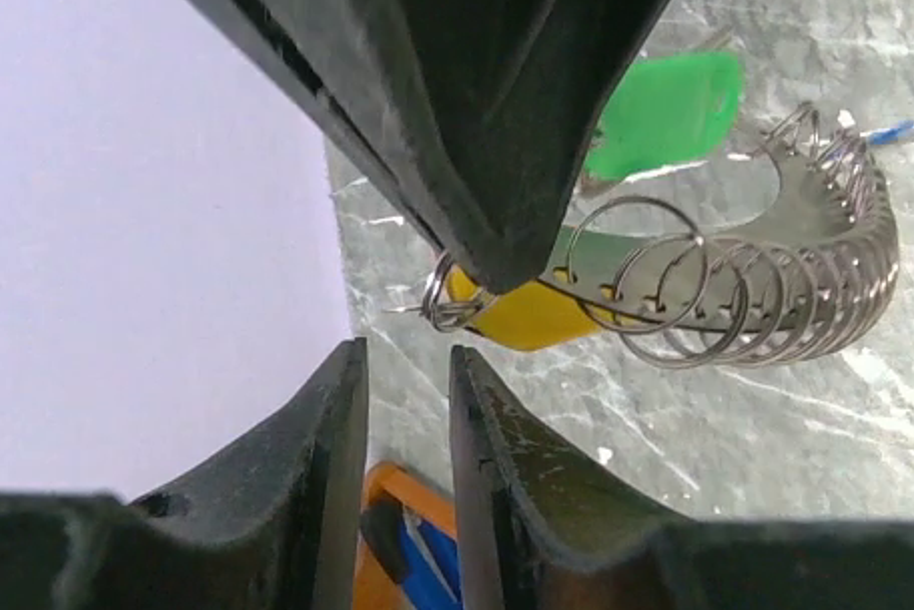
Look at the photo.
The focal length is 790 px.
- How far does the yellow tag at pixel column 530, row 318 sit to either side of the jaws (cm)? Leave out the unit. Positive means right.
= 1.8
